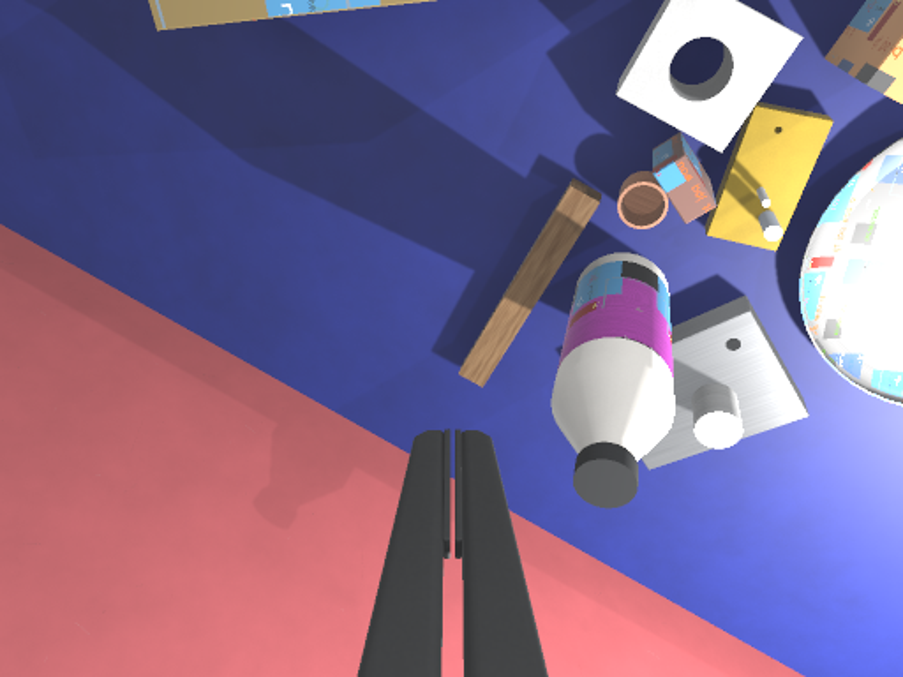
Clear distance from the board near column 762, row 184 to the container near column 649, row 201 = 0.030 meters
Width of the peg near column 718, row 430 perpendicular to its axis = 0.031 meters
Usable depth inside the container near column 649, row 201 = 0.022 meters
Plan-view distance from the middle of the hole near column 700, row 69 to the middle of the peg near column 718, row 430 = 0.234 meters
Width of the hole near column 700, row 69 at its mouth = 0.032 meters
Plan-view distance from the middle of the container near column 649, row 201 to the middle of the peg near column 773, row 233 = 0.077 meters
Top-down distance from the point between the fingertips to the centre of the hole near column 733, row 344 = 0.192 meters
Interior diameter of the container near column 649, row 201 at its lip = 0.027 meters
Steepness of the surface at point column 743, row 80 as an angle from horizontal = 0°
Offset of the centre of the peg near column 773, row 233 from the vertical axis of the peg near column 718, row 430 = 0.137 meters
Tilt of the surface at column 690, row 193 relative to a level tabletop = 0°
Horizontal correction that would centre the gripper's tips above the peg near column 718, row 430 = 0.231 meters
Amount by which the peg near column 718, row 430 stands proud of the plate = 0.035 meters
